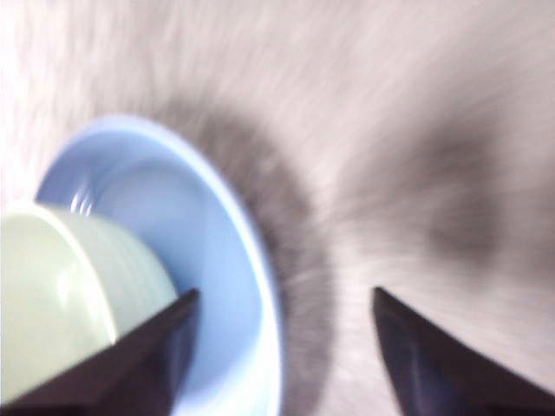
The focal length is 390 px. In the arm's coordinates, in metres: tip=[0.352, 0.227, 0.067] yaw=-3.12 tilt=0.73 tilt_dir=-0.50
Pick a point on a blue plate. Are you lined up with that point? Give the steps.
Blue plate: pixel (127, 171)
Spot straight below the gripper: (350, 279)
Gap right in the picture ≈ -0.133 m
Gap up in the picture ≈ 0.045 m
Picture right, in the arm's axes = (cos(yaw), sin(yaw)) = (cos(-3.12), sin(-3.12)) = (-1.000, -0.022)
Picture up, in the arm's axes = (-sin(yaw), cos(yaw)) = (0.022, -1.000)
Move = gap right × picture right + gap up × picture up = -0.133 × (-1.000, -0.022) + 0.045 × (0.022, -1.000) = (0.134, -0.042) m
New position = tip + move = (0.352, 0.227) + (0.134, -0.042) = (0.486, 0.185) m
Distance to move = √(0.134² + (-0.042)²) = 0.140 m
Lined up (within 0.02 m)? 0.140 ≥ 0.02, so no
